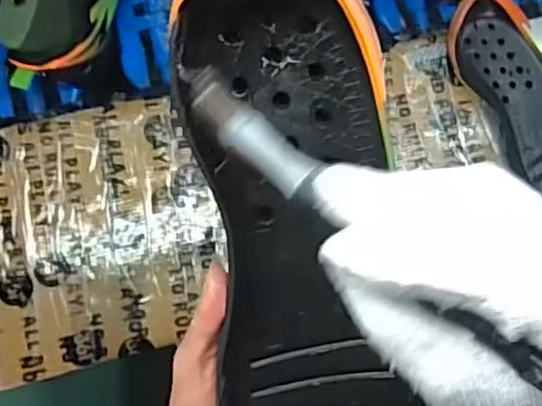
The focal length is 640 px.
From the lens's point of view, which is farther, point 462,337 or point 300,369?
point 300,369

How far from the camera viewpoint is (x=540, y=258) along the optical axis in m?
0.216

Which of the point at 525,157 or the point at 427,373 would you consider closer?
the point at 427,373

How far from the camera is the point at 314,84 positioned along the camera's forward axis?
0.893 ft

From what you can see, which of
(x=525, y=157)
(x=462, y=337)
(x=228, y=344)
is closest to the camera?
(x=462, y=337)

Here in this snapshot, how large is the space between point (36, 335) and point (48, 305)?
2.9cm

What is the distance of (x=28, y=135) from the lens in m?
0.673

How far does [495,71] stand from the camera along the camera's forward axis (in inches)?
24.64

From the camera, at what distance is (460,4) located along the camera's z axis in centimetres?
60.8

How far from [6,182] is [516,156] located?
0.504 m

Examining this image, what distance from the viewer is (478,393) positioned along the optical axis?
0.215 m

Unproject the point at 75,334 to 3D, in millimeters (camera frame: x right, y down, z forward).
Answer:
(-179, 124, 652)

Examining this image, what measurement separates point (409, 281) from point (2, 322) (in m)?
0.548

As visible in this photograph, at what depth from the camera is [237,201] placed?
28.6cm

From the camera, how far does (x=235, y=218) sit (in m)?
0.288

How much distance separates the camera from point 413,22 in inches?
27.05

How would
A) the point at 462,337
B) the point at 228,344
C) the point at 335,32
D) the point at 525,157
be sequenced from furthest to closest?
the point at 525,157 > the point at 228,344 > the point at 335,32 > the point at 462,337

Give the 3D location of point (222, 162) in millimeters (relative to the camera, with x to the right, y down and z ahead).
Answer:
(-19, -17, 276)

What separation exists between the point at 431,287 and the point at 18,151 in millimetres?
559

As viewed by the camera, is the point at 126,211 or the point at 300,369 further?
the point at 126,211

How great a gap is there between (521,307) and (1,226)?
57.6cm

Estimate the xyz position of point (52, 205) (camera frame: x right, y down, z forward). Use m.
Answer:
(-0.207, 0.001, 0.666)

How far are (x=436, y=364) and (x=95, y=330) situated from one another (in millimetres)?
492
